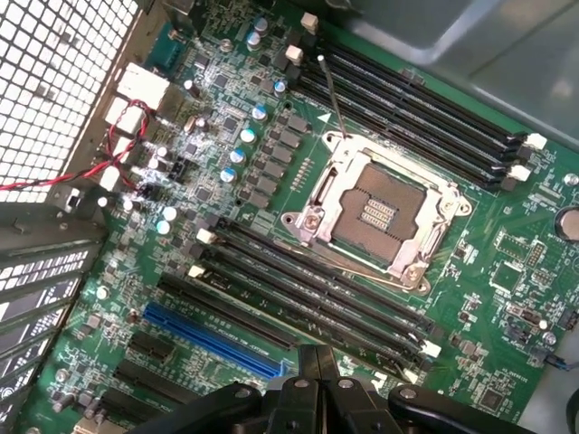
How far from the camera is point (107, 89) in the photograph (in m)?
0.185

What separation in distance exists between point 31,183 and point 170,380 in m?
0.140

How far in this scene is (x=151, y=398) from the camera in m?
0.224

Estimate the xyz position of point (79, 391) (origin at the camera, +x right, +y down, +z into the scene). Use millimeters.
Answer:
(-133, 108, 223)

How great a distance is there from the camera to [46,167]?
6.77 inches

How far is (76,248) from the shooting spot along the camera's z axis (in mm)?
193

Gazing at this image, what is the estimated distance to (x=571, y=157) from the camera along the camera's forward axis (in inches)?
8.76

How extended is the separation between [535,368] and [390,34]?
0.229 m

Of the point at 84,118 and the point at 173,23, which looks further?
the point at 173,23

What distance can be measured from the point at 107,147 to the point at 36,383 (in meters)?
0.157

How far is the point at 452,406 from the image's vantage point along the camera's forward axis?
9.3cm

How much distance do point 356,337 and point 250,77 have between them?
0.175m

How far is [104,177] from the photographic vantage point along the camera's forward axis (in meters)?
0.204

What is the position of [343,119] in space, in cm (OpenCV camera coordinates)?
(3.4, -6.3, 22.1)

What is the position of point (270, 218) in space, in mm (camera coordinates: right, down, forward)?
(-12, -2, 222)

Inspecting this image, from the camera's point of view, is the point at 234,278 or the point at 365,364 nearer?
the point at 365,364

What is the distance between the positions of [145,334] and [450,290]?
194 mm

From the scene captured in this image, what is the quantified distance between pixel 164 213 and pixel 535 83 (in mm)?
217

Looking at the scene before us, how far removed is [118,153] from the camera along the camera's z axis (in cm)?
20.5

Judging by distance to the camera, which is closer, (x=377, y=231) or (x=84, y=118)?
(x=84, y=118)

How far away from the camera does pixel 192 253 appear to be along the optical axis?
0.204m
